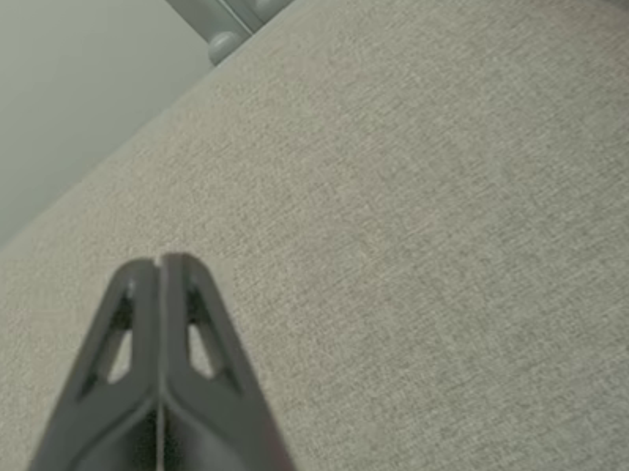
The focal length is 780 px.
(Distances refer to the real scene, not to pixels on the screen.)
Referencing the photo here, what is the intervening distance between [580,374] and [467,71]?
5.22 inches

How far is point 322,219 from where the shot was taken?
31.2 cm

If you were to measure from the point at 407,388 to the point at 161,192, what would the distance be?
0.194 metres

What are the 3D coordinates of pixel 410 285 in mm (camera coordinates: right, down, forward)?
(30, 17, 272)

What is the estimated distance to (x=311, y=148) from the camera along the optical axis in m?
0.343

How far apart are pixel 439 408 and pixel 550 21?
0.152 m

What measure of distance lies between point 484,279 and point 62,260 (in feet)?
0.833

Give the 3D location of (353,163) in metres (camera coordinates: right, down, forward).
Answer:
(0.015, -0.029, 0.321)

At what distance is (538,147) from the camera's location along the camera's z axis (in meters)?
0.276

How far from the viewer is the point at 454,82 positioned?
0.316 metres

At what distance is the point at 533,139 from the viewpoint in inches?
11.02

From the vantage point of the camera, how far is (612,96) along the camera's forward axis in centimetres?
27.2

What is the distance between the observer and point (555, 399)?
0.748 ft

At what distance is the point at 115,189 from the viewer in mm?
436

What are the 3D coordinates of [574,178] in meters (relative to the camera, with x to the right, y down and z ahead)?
(0.078, -0.018, 0.263)

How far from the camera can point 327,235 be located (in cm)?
30.7
